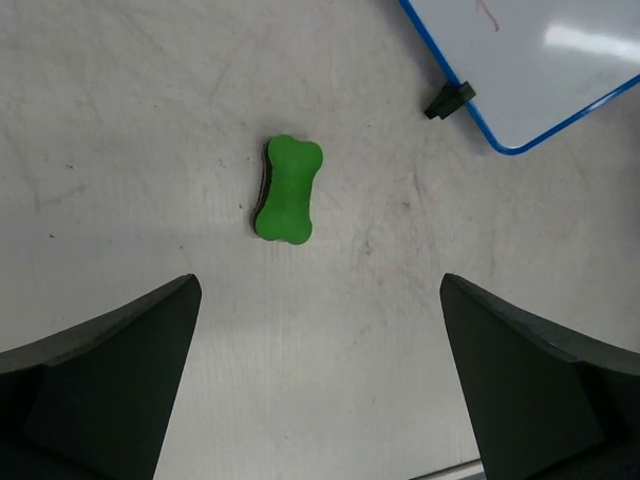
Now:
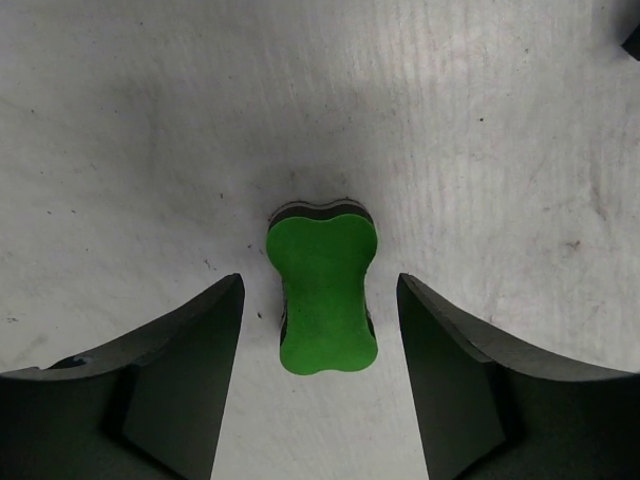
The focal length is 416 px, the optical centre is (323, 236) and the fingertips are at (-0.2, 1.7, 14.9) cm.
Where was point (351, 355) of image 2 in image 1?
[296, 231]
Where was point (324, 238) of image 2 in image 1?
[298, 149]
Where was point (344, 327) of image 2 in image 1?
[297, 209]
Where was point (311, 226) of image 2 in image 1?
[293, 142]
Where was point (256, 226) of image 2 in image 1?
[254, 147]
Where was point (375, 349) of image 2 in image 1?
[310, 231]
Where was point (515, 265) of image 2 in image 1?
[380, 209]
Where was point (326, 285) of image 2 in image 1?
[294, 177]
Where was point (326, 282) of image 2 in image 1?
[294, 175]
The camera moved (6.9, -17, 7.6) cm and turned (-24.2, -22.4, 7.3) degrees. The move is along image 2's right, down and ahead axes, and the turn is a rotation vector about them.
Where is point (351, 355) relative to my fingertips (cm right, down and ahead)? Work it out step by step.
In image 1: (296, 231)
Lens distortion: small
With the camera's turn undone = (296, 231) rotated by (24.2, 22.4, -7.3) degrees = (459, 28)
Parallax in y = 28 - 355 = -327 px
Pixels from centre = 28 - 236 = -208 px
Depth = (focal length × move down - pixels from centre × move ahead) / parallax = (416 × (-17) - (-208) × 7.6) / (-327) = (-7072 - (-1580.8)) / (-327) = -5491.2 / (-327) = 16.8 cm
Right of the camera = (x - centre x) × depth / focal length = (351 - 323) × 16.8 / 416 = 1.1 cm
Down from the camera = (y - centre y) × depth / focal length = (355 - 236) × 16.8 / 416 = 4.8 cm
Offset = (right, down, depth) - fingertips = (1.1, 4.8, 16.8) - (-0.2, 1.7, 14.9) = (1.3, 3.1, 1.9) cm
Would closing now pinch that exact spot? no
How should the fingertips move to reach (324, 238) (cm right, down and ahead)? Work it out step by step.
In image 1: (298, 149)
Lens distortion: small
With the camera's turn undone = (298, 149) rotated by (24.2, 22.4, -7.3) degrees = (453, -87)
Parallax in y = -87 - 238 = -325 px
Pixels from centre = -87 - 236 = -323 px
Depth = (focal length × move down - pixels from centre × move ahead) / parallax = (416 × (-17) - (-323) × 7.6) / (-325) = (-7072 - (-2454.8)) / (-325) = -4617.2 / (-325) = 14.2 cm
Right of the camera = (x - centre x) × depth / focal length = (324 - 323) × 14.2 / 416 = 0.0 cm
Down from the camera = (y - centre y) × depth / focal length = (238 - 236) × 14.2 / 416 = 0.1 cm
Offset = (right, down, depth) - fingertips = (0.0, 0.1, 14.2) - (-0.2, 1.7, 14.9) = (0.2, -1.6, -0.7) cm
Would closing now pinch that exact spot? maybe
